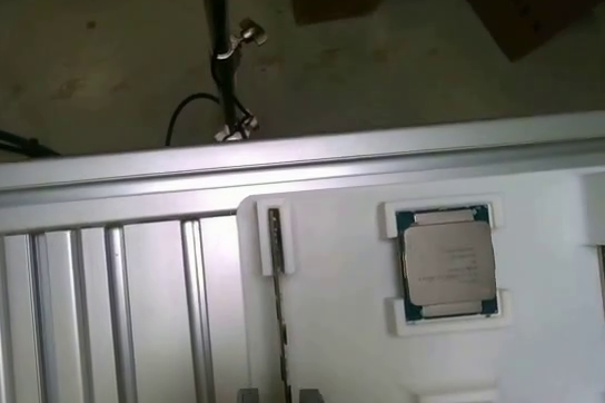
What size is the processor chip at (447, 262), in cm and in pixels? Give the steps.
True size ≈ 5.1 cm
Endpoints: (443, 209), (452, 316)
Size in the image = √((452 - 443)² + (316 - 209)²) = 107 px
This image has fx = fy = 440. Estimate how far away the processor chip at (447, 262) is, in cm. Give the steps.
Distance = focal length · true size / size in the image = 440 · 5.1 / 107 = 21.0 cm
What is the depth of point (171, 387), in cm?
22.5
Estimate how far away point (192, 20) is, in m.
1.100
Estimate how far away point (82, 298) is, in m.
0.226
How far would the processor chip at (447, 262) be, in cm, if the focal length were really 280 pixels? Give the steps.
Distance = focal length · true size / size in the image = 280 · 5.1 / 107 = 13.3 cm
